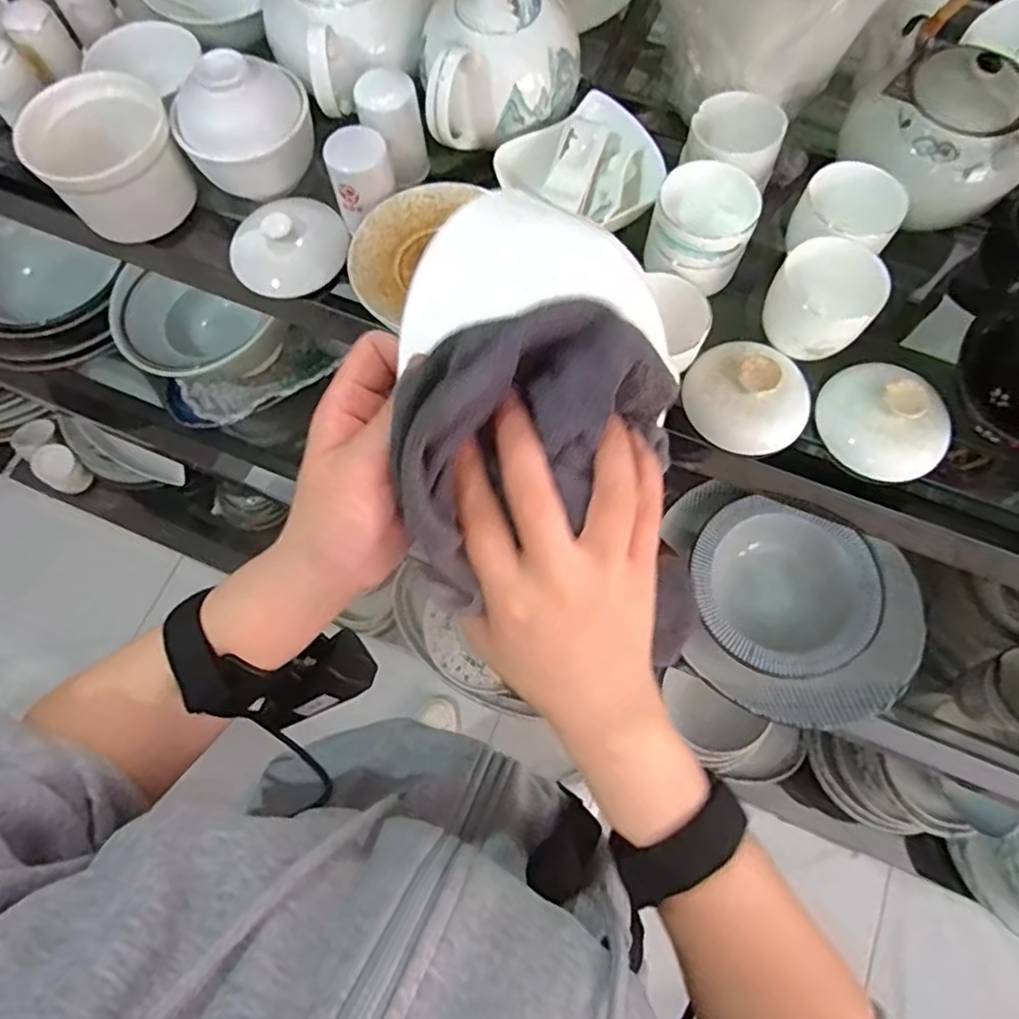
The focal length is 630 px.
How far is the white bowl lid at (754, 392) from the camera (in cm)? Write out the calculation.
Opposite edges: (680, 399), (811, 399)
Actual span ≈ 9.7 cm
Apparent span = 811 − 680 = 131 px
Depth = focal length × actual span / apparent span = 630 × 9.7 / 131 = 46.6 cm
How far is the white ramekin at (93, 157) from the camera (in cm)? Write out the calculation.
Opposite edges: (44, 88), (185, 220)
Actual span ≈ 15.8 cm
Apparent span = √((185 − 44)² + (220 − 88)²) = 193 px
Depth = focal length × actual span / apparent span = 630 × 15.8 / 193 = 51.6 cm
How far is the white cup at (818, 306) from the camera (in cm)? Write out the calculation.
Opposite edges: (764, 299), (888, 299)
Actual span ≈ 8.9 cm
Apparent span = 888 − 764 = 124 px
Depth = focal length × actual span / apparent span = 630 × 8.9 / 124 = 45.2 cm
